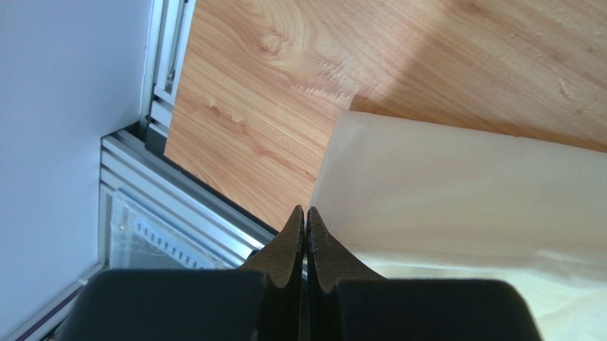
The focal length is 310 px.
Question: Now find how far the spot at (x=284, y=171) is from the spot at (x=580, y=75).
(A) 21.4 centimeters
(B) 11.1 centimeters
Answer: A

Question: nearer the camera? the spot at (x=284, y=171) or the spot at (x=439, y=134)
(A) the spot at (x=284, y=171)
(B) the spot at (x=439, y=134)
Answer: B

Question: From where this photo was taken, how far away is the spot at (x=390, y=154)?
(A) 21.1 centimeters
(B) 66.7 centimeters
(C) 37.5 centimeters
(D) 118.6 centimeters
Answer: A

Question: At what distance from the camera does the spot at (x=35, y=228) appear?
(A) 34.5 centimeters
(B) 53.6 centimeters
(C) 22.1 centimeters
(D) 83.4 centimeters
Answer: A

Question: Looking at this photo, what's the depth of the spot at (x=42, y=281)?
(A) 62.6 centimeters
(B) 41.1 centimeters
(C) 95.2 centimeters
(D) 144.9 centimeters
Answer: B

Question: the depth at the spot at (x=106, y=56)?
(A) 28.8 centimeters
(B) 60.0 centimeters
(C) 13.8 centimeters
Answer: A

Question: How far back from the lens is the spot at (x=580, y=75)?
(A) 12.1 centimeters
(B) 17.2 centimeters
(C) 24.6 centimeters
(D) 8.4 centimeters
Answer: B

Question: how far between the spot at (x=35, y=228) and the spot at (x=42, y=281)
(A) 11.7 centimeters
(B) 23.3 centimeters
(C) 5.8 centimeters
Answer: A

